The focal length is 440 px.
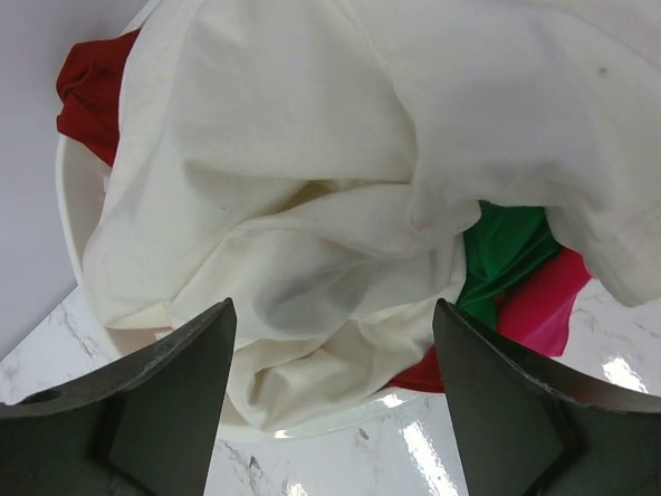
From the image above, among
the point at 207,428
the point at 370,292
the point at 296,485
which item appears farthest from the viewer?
the point at 296,485

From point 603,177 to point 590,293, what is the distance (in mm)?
233

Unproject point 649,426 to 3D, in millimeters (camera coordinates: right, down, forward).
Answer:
(34, 19, 45)

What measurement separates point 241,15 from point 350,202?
80 mm

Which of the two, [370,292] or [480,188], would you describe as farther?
[370,292]

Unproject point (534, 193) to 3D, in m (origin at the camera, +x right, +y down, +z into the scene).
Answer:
(0.060, -0.016, 0.128)

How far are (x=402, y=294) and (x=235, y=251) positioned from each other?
2.67 inches

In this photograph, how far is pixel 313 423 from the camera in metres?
0.23

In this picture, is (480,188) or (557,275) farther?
(557,275)

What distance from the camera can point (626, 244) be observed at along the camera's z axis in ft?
0.38

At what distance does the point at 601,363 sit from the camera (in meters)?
0.30

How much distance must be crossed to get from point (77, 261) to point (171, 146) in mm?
234

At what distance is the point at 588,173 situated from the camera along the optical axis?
11.6cm

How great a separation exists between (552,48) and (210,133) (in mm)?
108

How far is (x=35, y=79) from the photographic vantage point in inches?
13.47

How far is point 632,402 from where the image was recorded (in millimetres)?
64

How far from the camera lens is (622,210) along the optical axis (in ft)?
0.38

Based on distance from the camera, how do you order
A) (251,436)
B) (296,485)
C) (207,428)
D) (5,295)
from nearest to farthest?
(207,428) → (251,436) → (296,485) → (5,295)

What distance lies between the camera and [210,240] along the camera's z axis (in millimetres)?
167

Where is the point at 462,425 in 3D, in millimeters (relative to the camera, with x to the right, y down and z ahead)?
(35, 47, 115)

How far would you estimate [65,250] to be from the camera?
0.54 metres

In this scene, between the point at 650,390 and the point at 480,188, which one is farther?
the point at 650,390

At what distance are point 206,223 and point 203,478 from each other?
0.279 ft
